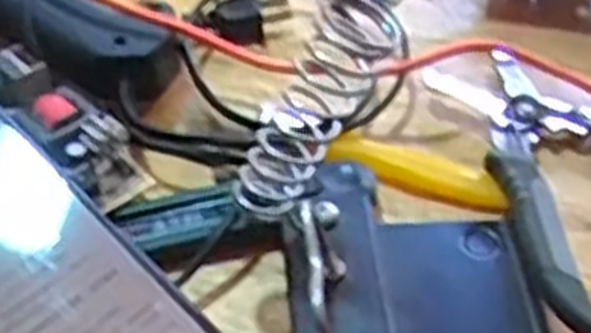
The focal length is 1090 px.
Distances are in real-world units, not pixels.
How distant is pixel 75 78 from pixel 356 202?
15.3 centimetres

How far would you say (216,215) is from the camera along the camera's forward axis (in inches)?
17.81

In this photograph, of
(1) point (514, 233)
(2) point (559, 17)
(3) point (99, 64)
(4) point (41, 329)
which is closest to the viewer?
(4) point (41, 329)

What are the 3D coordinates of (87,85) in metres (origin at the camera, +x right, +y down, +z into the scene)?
(-0.095, -0.037, 0.509)

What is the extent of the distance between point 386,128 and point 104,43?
0.135 metres

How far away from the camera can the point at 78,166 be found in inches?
18.07

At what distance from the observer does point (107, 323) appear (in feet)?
1.353

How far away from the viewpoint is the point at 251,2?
21.55 inches

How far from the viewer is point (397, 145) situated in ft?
1.630

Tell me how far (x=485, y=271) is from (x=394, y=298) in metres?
0.042

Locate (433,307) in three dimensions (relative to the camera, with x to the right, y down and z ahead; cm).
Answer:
(5.5, 5.6, 42.9)

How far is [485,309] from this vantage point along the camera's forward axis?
0.430 metres

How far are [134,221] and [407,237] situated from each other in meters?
0.115

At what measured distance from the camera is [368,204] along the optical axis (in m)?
0.451

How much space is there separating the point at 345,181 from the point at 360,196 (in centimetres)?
1.1

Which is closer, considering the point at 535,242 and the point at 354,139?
the point at 535,242

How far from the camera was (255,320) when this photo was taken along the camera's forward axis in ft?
1.435

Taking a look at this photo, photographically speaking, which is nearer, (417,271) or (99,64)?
(417,271)

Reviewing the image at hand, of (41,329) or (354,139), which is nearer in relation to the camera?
(41,329)

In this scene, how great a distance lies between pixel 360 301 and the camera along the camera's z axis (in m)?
0.412

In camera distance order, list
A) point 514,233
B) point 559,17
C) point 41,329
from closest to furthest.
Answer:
point 41,329 → point 514,233 → point 559,17

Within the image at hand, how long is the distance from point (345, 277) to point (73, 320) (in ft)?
0.336

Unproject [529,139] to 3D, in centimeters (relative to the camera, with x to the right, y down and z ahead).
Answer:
(10.5, -1.2, 48.3)
